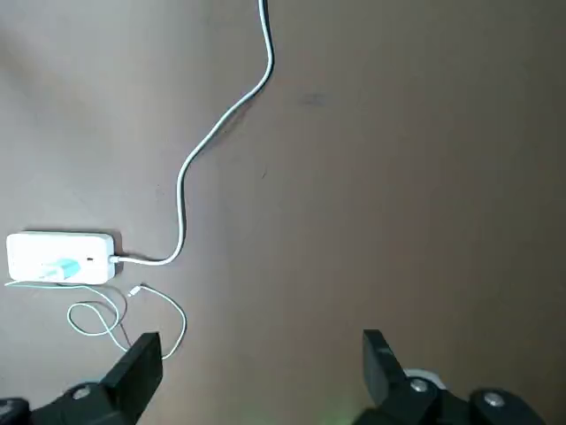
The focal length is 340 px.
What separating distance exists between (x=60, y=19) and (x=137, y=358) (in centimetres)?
68.6

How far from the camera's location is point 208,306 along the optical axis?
65.2cm

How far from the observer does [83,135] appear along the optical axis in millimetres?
609

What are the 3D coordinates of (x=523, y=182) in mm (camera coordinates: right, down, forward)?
(428, -56, 606)

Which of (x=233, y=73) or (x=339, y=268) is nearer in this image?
(x=233, y=73)

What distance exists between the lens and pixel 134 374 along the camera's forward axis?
0.379 ft

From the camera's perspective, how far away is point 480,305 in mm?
641

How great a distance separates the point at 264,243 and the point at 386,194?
238mm

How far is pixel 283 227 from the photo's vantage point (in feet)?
2.06

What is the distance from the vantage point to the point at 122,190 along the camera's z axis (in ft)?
2.04

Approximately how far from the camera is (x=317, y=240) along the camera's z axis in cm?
62.9

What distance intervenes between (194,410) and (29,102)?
65.7 cm

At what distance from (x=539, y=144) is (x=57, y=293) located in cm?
92.6

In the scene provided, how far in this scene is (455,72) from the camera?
58.1 cm

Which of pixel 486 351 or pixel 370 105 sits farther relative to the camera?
pixel 486 351

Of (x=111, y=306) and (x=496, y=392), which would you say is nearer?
(x=496, y=392)

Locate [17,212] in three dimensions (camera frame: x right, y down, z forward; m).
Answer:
(-0.497, -0.004, 0.632)

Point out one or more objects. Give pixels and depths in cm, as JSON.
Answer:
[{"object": "teal charger plug", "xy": [61, 270], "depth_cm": 58.9}]
